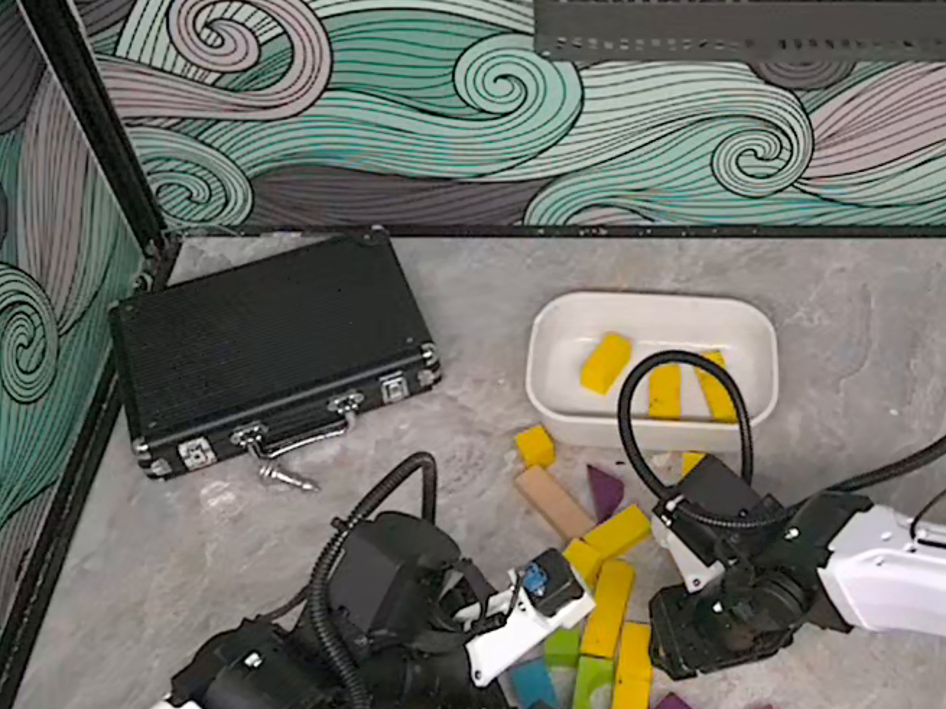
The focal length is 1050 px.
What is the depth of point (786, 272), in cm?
120.4
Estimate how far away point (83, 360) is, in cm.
112.8
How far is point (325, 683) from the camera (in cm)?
56.6
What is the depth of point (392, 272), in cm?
113.6
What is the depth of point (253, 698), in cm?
54.5
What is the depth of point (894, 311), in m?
1.170
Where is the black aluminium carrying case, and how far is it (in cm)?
(213, 361), 104.0 cm
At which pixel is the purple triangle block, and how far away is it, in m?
(605, 491), 0.995 m
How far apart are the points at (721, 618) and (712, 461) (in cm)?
12.4
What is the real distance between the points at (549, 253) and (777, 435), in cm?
35.2
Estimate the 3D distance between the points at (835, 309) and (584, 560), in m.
0.424
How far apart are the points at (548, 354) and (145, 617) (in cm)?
44.9
